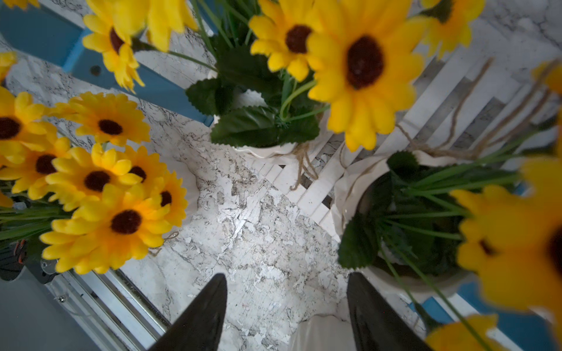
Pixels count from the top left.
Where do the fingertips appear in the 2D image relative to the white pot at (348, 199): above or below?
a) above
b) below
b
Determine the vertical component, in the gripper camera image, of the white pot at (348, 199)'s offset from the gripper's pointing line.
Up by 1.7 cm
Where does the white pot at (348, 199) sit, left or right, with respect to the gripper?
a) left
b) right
b
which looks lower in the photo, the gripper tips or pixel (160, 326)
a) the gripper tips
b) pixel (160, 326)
b
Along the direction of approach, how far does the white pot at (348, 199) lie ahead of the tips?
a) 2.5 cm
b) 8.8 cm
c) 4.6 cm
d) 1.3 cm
c
